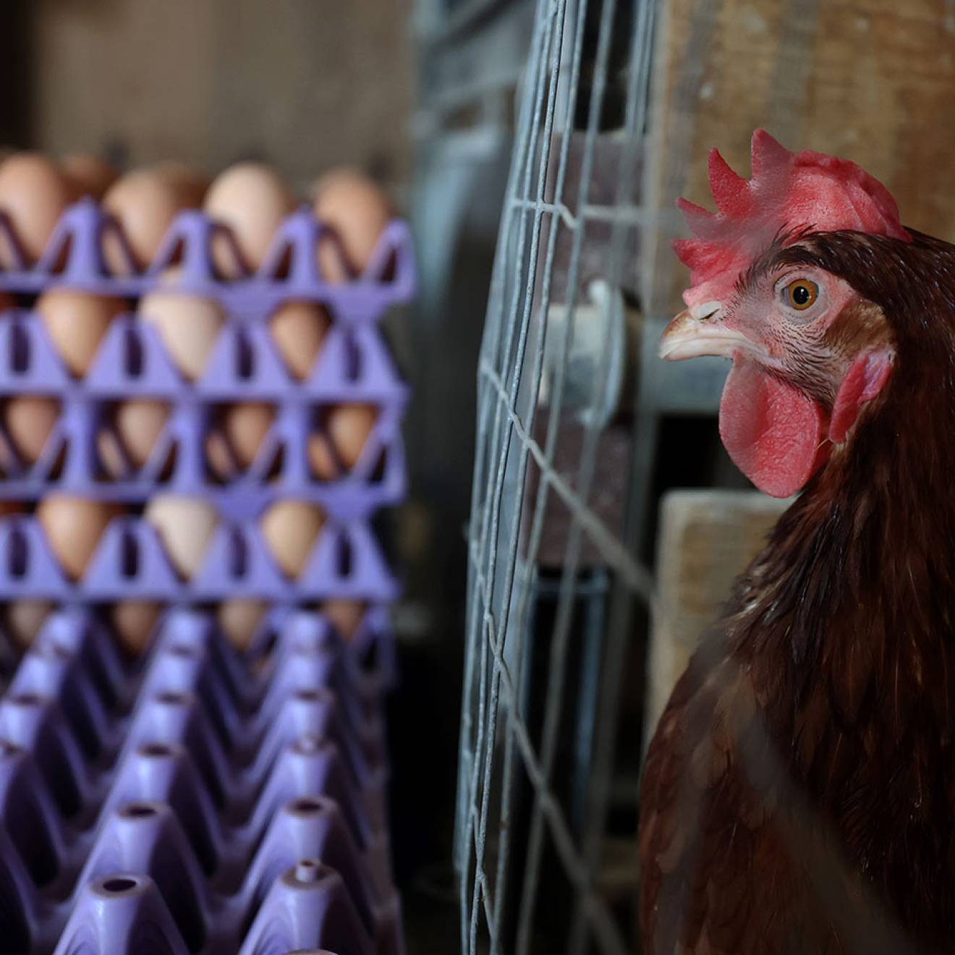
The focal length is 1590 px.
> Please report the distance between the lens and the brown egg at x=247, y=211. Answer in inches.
27.6 inches
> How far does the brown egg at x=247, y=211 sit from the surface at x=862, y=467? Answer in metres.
0.439 metres
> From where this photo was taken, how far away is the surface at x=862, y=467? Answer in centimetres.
31.9 centimetres
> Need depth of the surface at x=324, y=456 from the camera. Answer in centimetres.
70.1 centimetres
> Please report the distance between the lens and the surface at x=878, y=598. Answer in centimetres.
31.7 centimetres
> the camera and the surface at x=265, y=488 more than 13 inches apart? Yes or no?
yes
